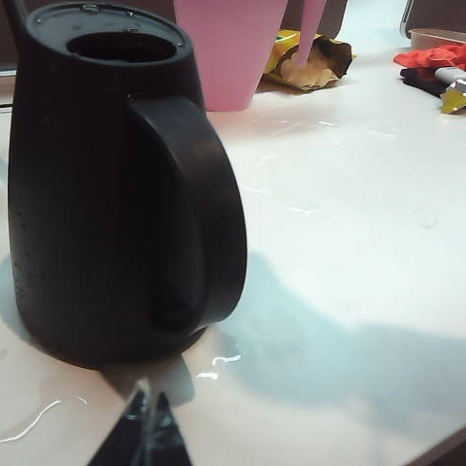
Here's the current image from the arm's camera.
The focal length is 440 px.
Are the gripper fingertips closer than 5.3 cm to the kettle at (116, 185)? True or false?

false

